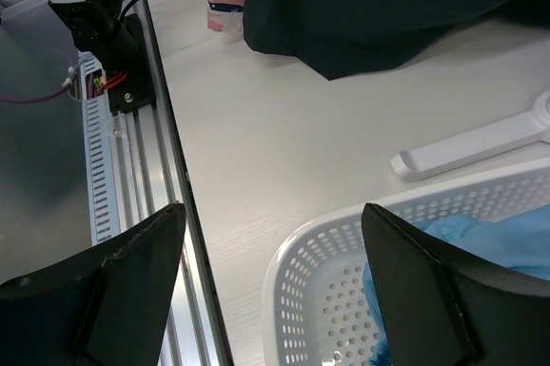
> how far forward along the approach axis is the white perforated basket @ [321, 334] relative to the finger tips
2.6 cm
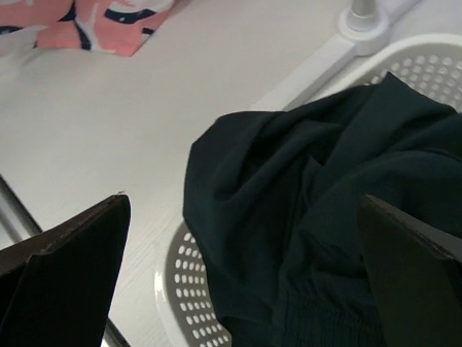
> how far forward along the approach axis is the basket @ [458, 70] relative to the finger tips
21.1 cm
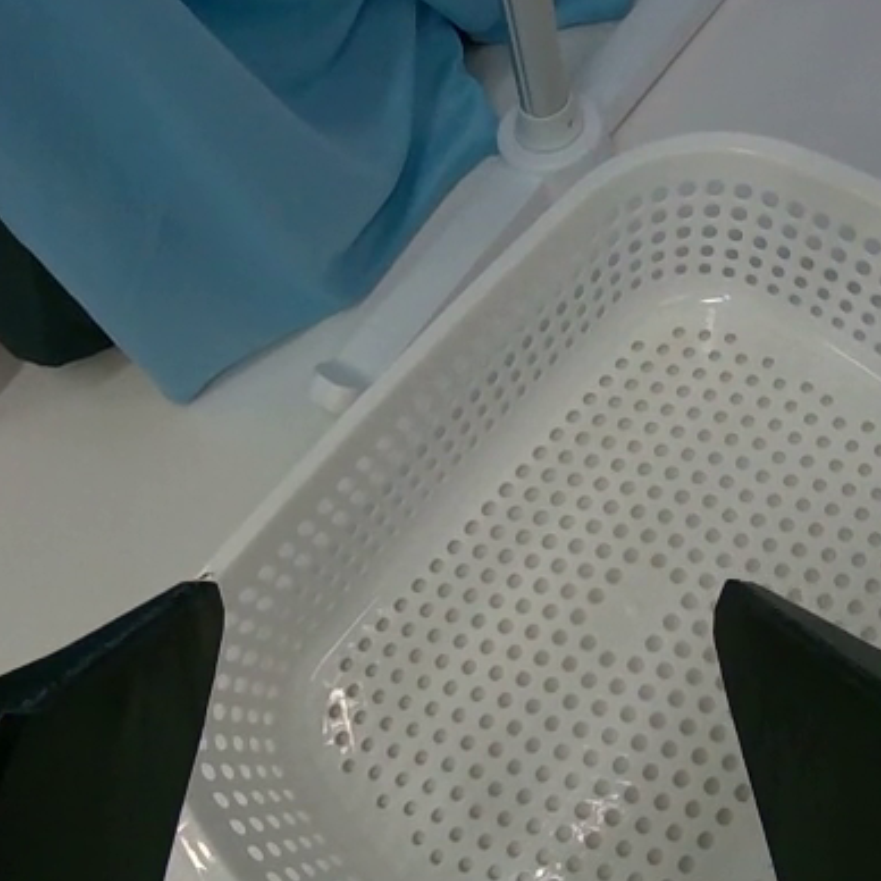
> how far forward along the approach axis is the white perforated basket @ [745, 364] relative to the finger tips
23.1 cm
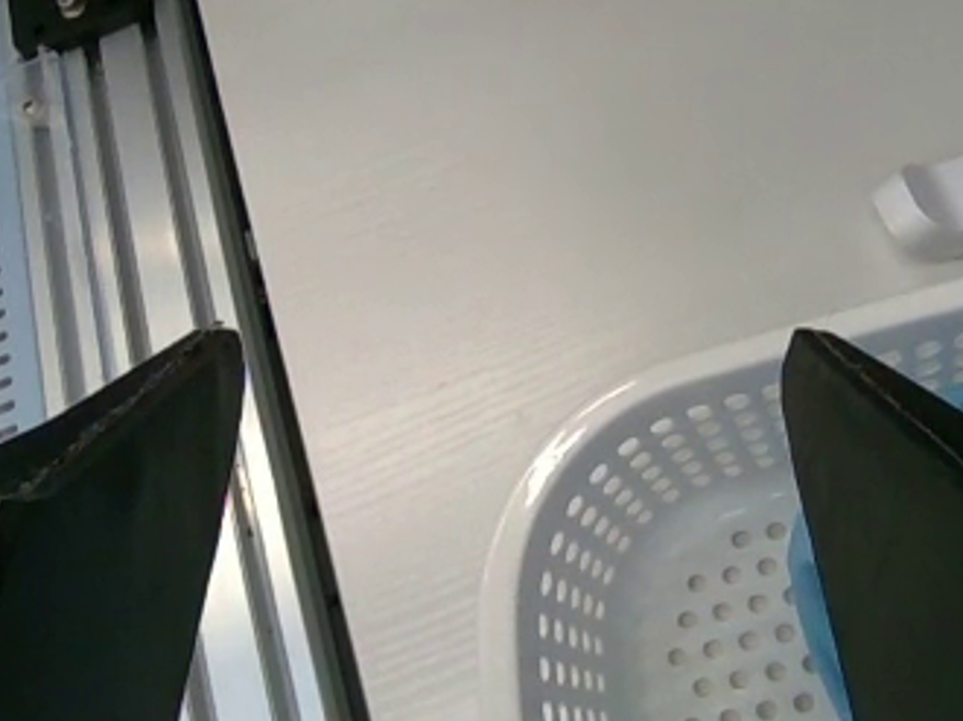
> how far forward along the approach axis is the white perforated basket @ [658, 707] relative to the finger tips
3.2 cm
